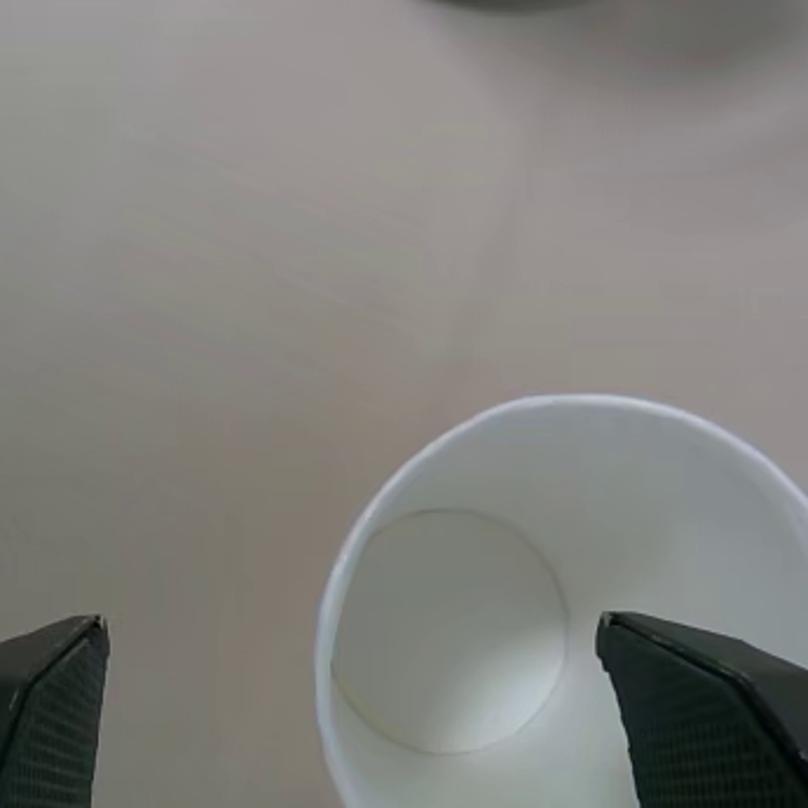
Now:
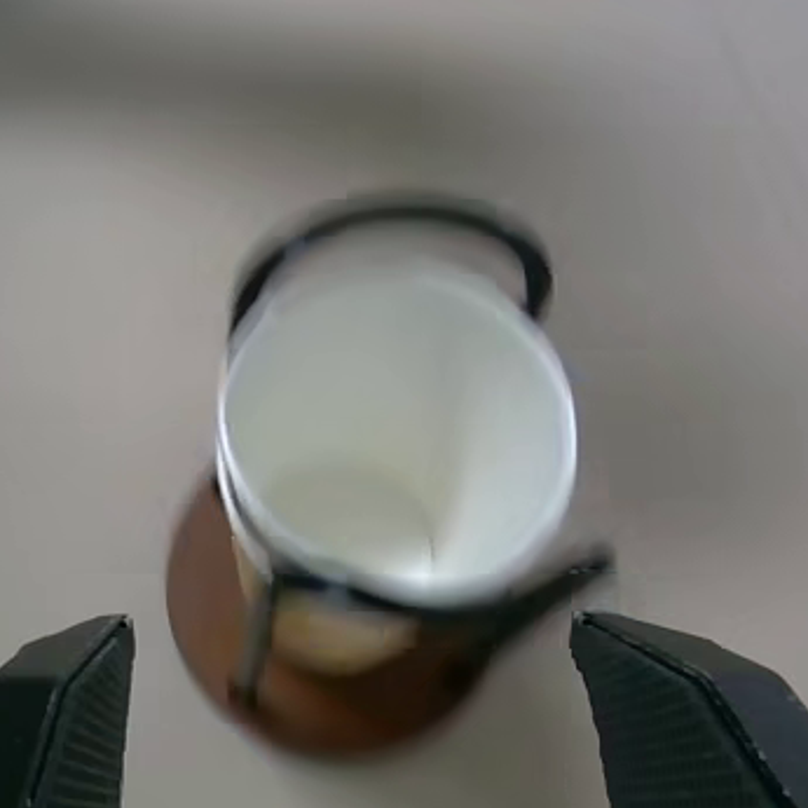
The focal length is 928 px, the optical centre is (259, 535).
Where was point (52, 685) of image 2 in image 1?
on the gripper
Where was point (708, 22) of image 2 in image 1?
out of view
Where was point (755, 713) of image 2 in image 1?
on the gripper
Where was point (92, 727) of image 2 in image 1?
on the gripper
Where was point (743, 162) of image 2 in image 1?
out of view
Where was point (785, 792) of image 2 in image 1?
on the gripper
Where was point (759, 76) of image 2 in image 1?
out of view
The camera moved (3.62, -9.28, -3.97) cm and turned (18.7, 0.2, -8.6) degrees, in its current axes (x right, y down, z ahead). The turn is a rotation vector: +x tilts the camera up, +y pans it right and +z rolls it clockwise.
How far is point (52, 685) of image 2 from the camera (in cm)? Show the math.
Same point in image 1: it moves with the camera, so can't triangulate
Depth ≈ 7.8 cm
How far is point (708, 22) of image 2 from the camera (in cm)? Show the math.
Same point in image 1: out of view, so can't triangulate
Depth ≈ 37.4 cm
